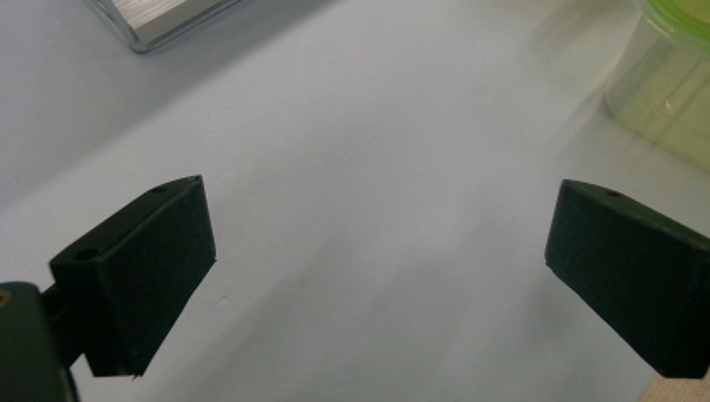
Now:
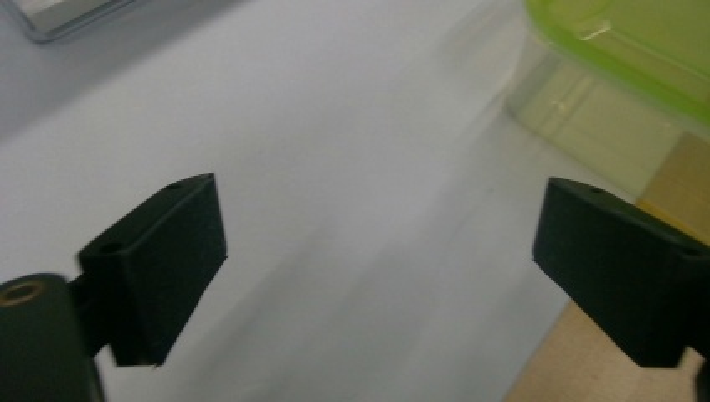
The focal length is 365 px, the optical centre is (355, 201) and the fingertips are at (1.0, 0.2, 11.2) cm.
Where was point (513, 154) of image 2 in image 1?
[613, 157]
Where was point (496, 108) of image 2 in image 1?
[591, 108]
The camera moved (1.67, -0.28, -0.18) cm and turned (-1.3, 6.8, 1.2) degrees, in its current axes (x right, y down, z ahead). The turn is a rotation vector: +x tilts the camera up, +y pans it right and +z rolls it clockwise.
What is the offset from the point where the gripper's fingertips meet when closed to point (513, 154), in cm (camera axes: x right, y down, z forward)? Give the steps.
Match in image 1: (613, 157)
Lens distortion: small
Without the rotation = (613, 157) rotated by (1.3, -6.8, -1.2) degrees = (552, 147)
Disparity in x = 552 - 513 = 39 px
Pixels from centre = 552 - 355 = 197 px
Depth = (focal length * move right - pixels from centre * move ahead) / disparity = (365 * 1.67 - 197 * (-0.18)) / 39 = (609.55 - (-35.46)) / 39 = 645.01 / 39 = 16.5 cm
Right of the camera = (x - centre x) * depth / focal length = (513 - 355) * 16.5 / 365 = 7.1 cm
Down from the camera = (y - centre y) * depth / focal length = (154 - 201) * 16.5 / 365 = -2.1 cm
Offset = (right, down, depth) - fingertips = (7.1, -2.1, 16.5) - (1.0, 0.2, 11.2) = (6.1, -2.3, 5.3) cm
Would closing now pinch that exact spot? no
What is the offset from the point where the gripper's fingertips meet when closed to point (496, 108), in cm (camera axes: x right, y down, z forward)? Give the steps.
Match in image 1: (591, 108)
Lens distortion: small
Without the rotation = (591, 108) rotated by (1.3, -6.8, -1.2) degrees = (533, 101)
Disparity in x = 533 - 496 = 37 px
Pixels from centre = 533 - 355 = 178 px
Depth = (focal length * move right - pixels from centre * move ahead) / disparity = (365 * 1.67 - 178 * (-0.18)) / 37 = (609.55 - (-32.04)) / 37 = 641.59 / 37 = 17.3 cm
Right of the camera = (x - centre x) * depth / focal length = (496 - 355) * 17.3 / 365 = 6.7 cm
Down from the camera = (y - centre y) * depth / focal length = (108 - 201) * 17.3 / 365 = -4.4 cm
Offset = (right, down, depth) - fingertips = (6.7, -4.4, 17.3) - (1.0, 0.2, 11.2) = (5.7, -4.6, 6.1) cm
Would closing now pinch that exact spot? no
